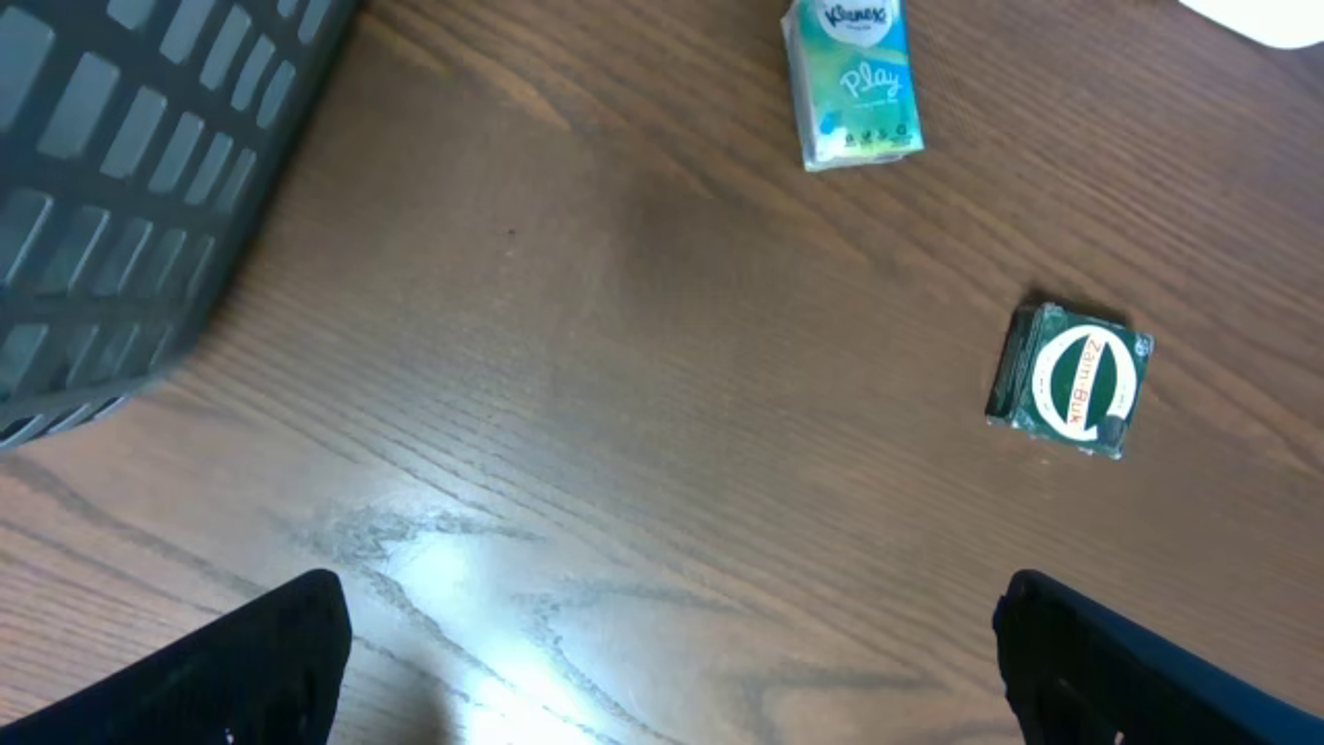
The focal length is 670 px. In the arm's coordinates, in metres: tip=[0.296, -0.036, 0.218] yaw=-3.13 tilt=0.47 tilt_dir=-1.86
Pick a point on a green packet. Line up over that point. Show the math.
Green packet: at (853, 85)
Where the gripper would land: (593, 439)
Error right in the picture ≈ 0.111 m
Error up in the picture ≈ 0.161 m
Picture right, in the arm's axes = (cos(yaw), sin(yaw)) = (cos(-3.13), sin(-3.13)) = (-1.000, -0.012)
Picture up, in the arm's axes = (-sin(yaw), cos(yaw)) = (0.012, -1.000)
Move = error right × picture right + error up × picture up = 0.111 × (-1.000, -0.012) + 0.161 × (0.012, -1.000) = (-0.109, -0.162) m
Goal = tip + move = (0.296, -0.036) + (-0.109, -0.162) = (0.187, -0.198) m
Length of the move = √((-0.109)² + (-0.162)²) = 0.195 m
Already lined up (within 0.02 m)? 0.195 ≥ 0.02, so no
